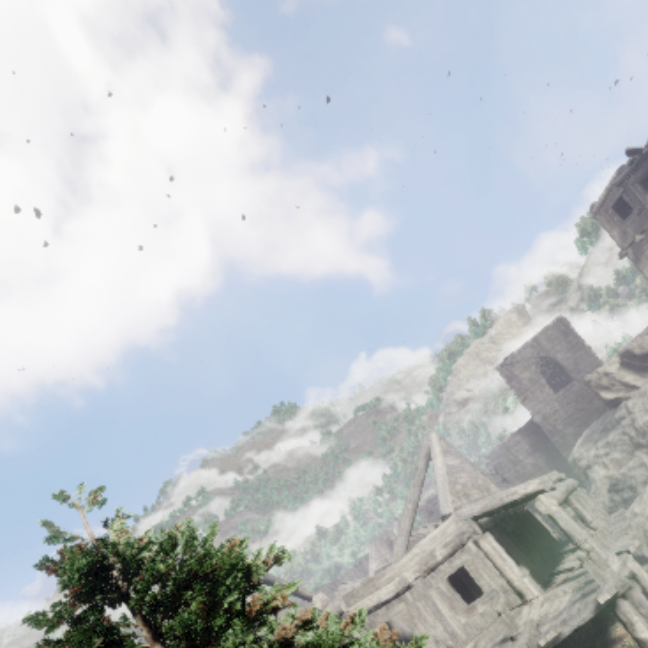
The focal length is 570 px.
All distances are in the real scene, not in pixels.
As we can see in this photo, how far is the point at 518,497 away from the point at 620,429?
41.3ft

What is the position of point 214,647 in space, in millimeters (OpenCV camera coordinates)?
(-1118, 3361, 5568)

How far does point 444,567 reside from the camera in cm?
1445

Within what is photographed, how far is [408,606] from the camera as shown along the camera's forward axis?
14695 millimetres

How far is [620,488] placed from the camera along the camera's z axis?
22.4m

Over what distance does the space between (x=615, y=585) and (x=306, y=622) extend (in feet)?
22.1

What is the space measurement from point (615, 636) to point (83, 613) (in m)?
15.4

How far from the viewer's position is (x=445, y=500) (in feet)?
50.3

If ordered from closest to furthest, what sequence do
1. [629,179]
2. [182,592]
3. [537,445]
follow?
[182,592]
[629,179]
[537,445]

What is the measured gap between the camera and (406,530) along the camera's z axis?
17873 millimetres

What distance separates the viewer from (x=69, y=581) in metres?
5.87

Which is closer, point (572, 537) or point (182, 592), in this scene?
point (182, 592)

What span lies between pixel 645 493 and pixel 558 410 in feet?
60.7

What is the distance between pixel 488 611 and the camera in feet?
44.5

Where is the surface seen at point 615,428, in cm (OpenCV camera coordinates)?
(1323, 474, 2373)

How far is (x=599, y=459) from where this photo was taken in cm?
2431

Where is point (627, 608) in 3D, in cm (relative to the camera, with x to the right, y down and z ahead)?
(623, 582, 1017)

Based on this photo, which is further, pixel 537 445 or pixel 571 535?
pixel 537 445

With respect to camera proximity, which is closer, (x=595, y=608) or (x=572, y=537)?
(x=595, y=608)

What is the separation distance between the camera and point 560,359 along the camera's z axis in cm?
3806

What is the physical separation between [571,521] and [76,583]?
1177cm

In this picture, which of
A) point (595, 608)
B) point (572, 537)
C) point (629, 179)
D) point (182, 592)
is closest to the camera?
point (182, 592)

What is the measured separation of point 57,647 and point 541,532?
19397mm
